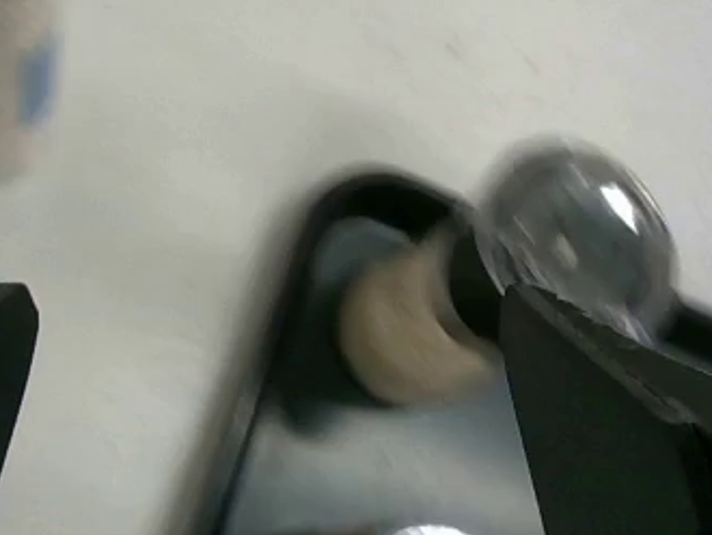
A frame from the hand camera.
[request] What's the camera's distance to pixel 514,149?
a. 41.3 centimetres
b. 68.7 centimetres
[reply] a. 41.3 centimetres
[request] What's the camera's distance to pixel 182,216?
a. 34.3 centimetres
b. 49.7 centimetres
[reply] a. 34.3 centimetres
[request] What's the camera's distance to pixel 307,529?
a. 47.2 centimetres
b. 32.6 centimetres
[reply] b. 32.6 centimetres
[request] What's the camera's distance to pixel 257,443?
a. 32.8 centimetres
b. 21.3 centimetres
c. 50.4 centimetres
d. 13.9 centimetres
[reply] a. 32.8 centimetres
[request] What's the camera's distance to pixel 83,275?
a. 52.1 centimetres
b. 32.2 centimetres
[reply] b. 32.2 centimetres
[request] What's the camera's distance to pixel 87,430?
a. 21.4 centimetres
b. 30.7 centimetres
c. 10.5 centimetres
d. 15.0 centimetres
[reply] b. 30.7 centimetres
